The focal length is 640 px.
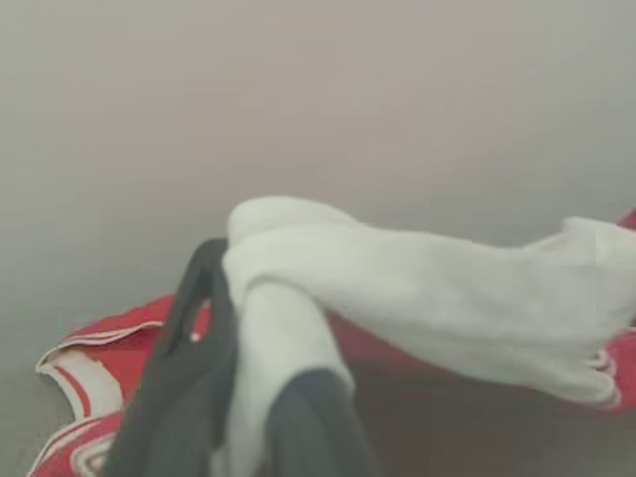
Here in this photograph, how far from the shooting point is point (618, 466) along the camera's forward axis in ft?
1.013

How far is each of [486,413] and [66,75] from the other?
0.330m

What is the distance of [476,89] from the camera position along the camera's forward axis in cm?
52.0

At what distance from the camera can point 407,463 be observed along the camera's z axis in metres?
0.300

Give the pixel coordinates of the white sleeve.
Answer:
(420,286)

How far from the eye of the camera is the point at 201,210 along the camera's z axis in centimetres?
49.3

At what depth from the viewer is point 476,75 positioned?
0.513 m

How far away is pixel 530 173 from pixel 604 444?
314 mm

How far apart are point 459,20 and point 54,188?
0.328 m

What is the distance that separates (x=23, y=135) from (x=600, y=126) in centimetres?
48.6

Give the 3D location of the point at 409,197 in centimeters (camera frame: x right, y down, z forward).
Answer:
(7.8, -3.6, 55.3)

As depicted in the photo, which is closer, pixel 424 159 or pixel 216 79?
pixel 216 79

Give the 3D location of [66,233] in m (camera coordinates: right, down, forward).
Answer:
(-0.191, -0.004, 0.466)

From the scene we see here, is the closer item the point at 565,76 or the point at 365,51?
the point at 365,51

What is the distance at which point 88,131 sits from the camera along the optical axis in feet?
1.411

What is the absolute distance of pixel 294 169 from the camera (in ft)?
1.644

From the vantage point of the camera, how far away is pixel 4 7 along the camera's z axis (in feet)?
1.220

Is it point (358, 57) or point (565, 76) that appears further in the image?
point (565, 76)
